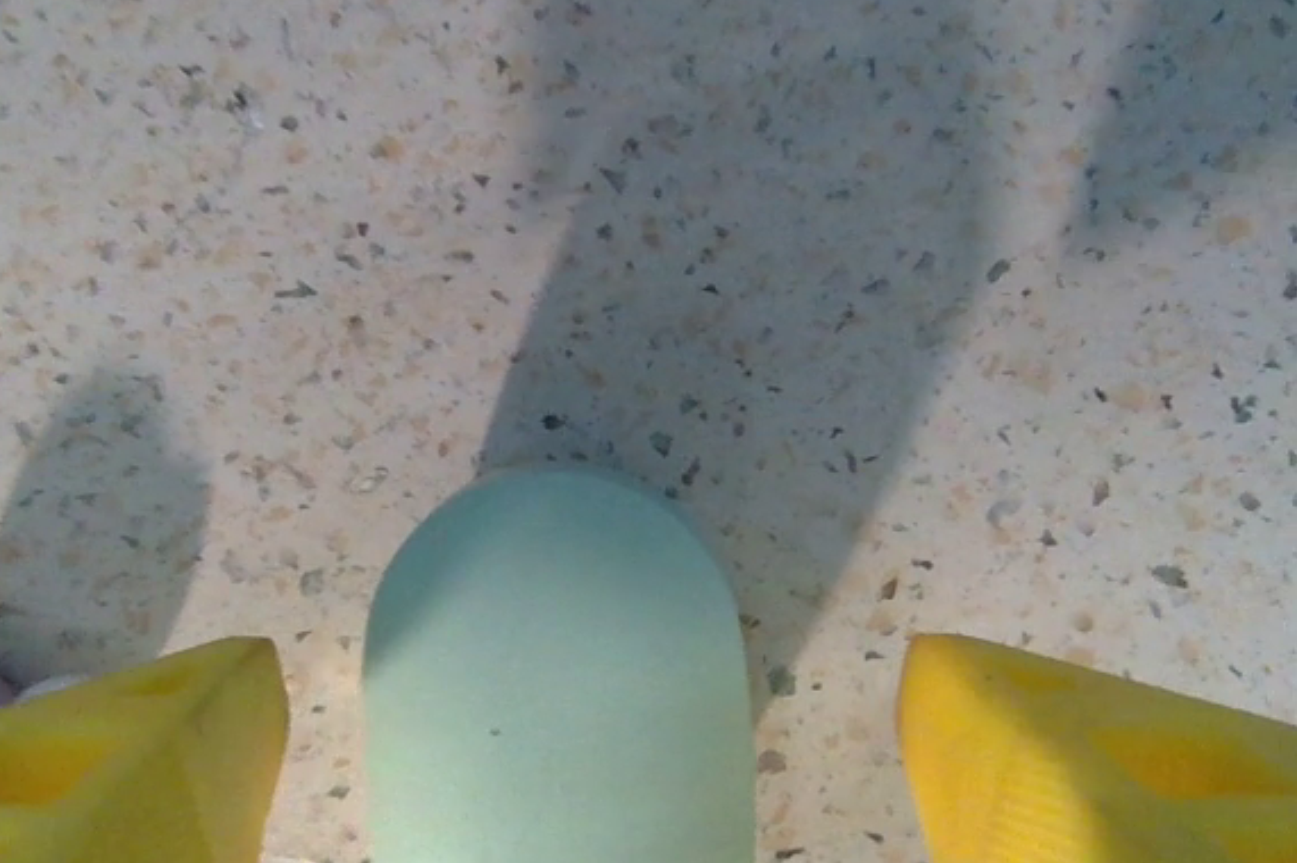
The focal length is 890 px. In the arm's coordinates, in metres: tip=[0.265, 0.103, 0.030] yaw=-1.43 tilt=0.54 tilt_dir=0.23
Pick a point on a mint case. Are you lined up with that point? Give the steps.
Mint case: at (555, 686)
Where the gripper would land: (592, 677)
Error right in the image: about -0.004 m
Error up in the image: about -0.001 m
Image right, in the arm's axes = (cos(yaw), sin(yaw)) = (cos(-1.43), sin(-1.43)) = (0.140, -0.990)
Image up, in the arm's axes = (-sin(yaw), cos(yaw)) = (0.990, 0.140)
Move = error right * image right + error up * image up = -0.004 * (0.140, -0.990) + (-0.001) * (0.990, 0.140) = (-0.002, 0.004) m
Target = tip + move = (0.265, 0.103) + (-0.002, 0.004) = (0.263, 0.107) m
Distance to move = sqrt((-0.002)^2 + 0.004^2) = 0.004 m
Lined up (within 0.02 m)? 0.004 < 0.02, so yes
